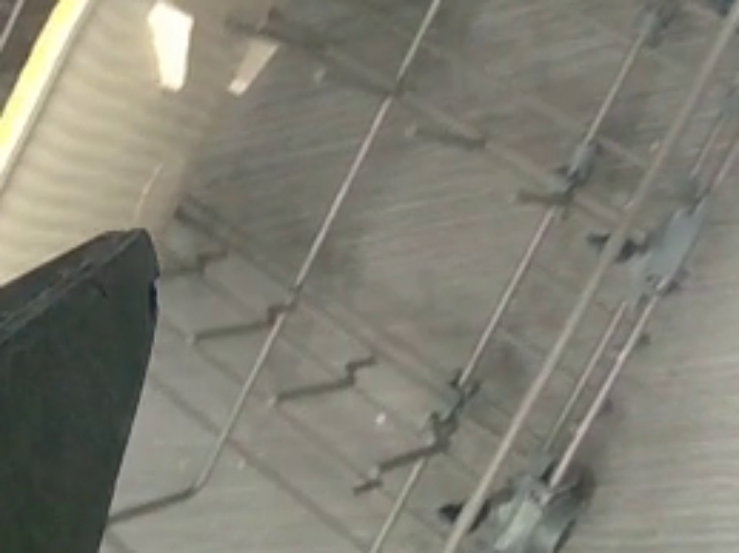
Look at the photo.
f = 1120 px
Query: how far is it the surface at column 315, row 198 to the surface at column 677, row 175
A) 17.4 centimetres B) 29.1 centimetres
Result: A)
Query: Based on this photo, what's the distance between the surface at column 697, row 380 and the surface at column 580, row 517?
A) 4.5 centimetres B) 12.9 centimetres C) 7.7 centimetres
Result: C)
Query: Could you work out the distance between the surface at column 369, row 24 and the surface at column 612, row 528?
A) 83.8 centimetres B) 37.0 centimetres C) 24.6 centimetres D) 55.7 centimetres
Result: C)
